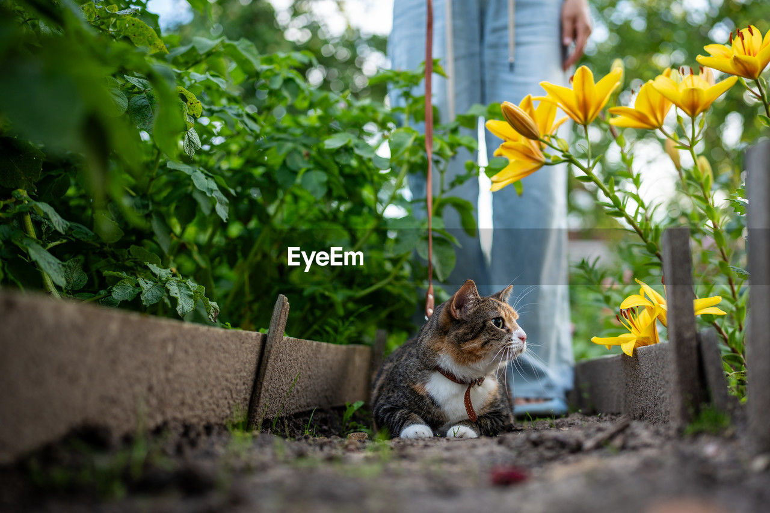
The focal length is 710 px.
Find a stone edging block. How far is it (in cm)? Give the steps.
Location: (310, 378)
Edges: (253, 401), (370, 359)
Apparent span = √((370 − 253)² + (401 − 359)²) = 124 px
Physical span ≈ 23.4 cm
Distance = focal length × physical span ÷ apparent span = 710 × 23.4 ÷ 124 = 134.0 cm
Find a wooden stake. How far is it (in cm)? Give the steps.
Location: (681, 327)
Edges: (675, 229), (686, 424)
Apparent span = √((686 − 675)² + (424 − 229)²) = 195 px
Physical span ≈ 26.0 cm
Distance = focal length × physical span ÷ apparent span = 710 × 26.0 ÷ 195 = 94.7 cm
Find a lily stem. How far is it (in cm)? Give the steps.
Location: (713, 224)
Edges: (692, 118), (741, 329)
Apparent span = √((741 − 692)² + (329 − 118)²) = 217 px
Physical span ≈ 36.1 cm
Distance = focal length × physical span ÷ apparent span = 710 × 36.1 ÷ 217 = 118.1 cm
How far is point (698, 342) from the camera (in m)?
0.941
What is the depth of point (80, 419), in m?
0.807
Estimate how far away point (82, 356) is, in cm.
79.7
